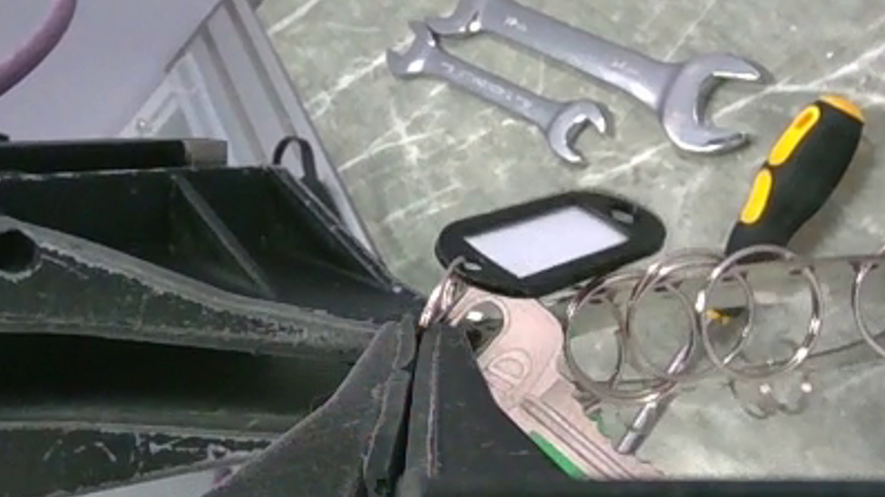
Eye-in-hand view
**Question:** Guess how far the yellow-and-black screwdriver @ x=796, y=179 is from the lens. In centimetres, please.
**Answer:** About 38.4 centimetres from the camera.

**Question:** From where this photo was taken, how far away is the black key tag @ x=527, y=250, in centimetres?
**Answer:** Its depth is about 16.2 centimetres.

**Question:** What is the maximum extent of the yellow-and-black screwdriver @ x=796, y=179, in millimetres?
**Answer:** My estimate is 69 millimetres.

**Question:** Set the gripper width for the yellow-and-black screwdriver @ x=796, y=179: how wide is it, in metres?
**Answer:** Just about 0.028 metres.

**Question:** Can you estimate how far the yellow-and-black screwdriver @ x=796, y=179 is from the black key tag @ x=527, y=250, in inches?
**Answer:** That's roughly 10.0 inches.

